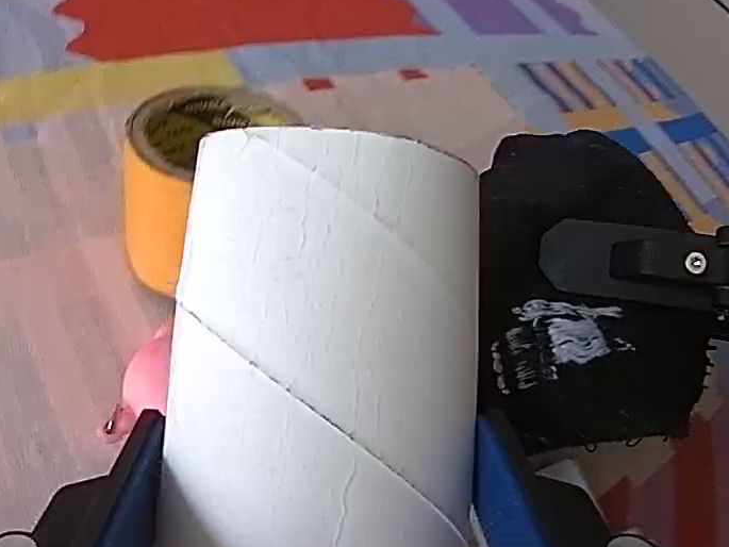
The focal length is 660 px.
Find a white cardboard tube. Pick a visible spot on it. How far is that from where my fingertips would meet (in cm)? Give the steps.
Where the fingertips would meet: pixel (320, 434), depth: about 13.1 cm
White cardboard tube: pixel (317, 454), depth: about 9.6 cm
Forward = object depth - fingertip depth = 9.6 - 13.1 = -3.5 cm
Right of the fingertips: about 0.0 cm
Down from the fingertips: about -0.6 cm
Distance = sqrt(forward^2 + right^2 + down^2) = sqrt((-3.5)^2 + 0.0^2 + (-0.6)^2) = 3.6 cm
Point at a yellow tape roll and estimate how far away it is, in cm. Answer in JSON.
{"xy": [164, 132], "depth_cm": 16.2}
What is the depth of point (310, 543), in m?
0.092
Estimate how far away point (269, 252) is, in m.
0.106
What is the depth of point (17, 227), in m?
0.175
